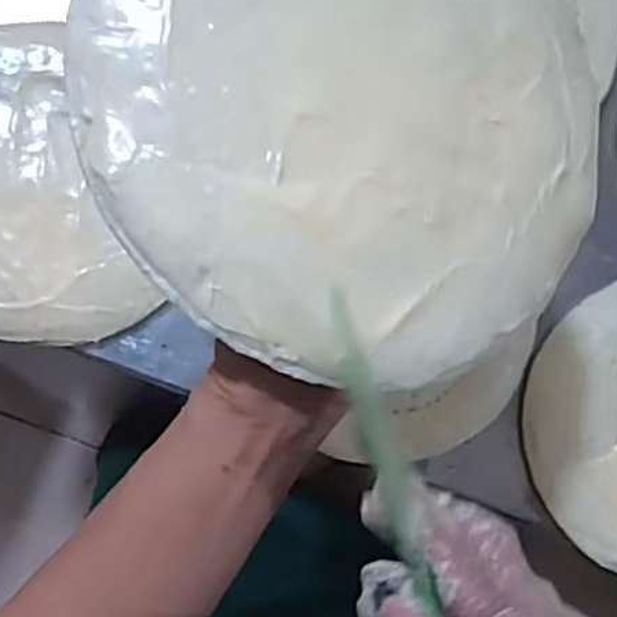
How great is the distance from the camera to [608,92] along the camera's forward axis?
548 millimetres

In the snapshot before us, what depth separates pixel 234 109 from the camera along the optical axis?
248mm

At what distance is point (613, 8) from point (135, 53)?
1.379 feet

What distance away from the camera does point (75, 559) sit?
293 mm

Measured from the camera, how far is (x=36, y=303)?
49.5 cm

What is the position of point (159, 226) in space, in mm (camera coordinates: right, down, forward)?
(-46, -25, 244)

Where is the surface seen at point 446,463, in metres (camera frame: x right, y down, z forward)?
(0.092, 0.103, 0.528)

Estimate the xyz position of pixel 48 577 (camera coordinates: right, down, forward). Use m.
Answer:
(-0.098, 0.102, 0.296)

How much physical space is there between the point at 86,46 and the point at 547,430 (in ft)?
1.291

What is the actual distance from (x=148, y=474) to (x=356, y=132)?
142 millimetres

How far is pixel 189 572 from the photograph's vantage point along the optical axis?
29.1cm

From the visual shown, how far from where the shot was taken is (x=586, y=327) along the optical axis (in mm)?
525

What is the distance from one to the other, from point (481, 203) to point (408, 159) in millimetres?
33

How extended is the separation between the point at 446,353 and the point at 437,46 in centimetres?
10.6

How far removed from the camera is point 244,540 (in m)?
0.297

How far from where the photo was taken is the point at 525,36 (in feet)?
0.961

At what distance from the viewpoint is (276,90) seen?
251 millimetres
